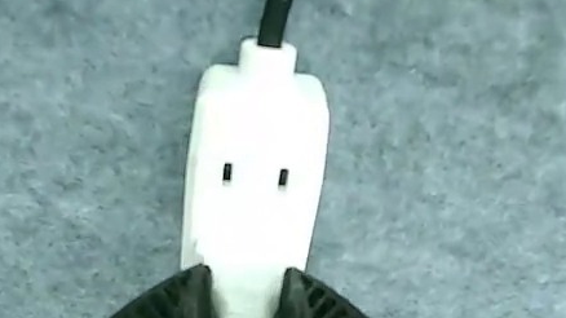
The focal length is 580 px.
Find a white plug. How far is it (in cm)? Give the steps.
Position in the image: (261, 113)
Opposite edges: (183, 209), (312, 228)
Apparent size = √((312 - 183)² + (228 - 209)²) = 130 px
Physical size ≈ 2.8 cm
Distance from the camera = focal length × physical size / apparent size = 580 × 2.8 / 130 = 12.5 cm
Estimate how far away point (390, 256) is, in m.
0.15
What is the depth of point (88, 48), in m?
0.13
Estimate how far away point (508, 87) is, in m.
0.13
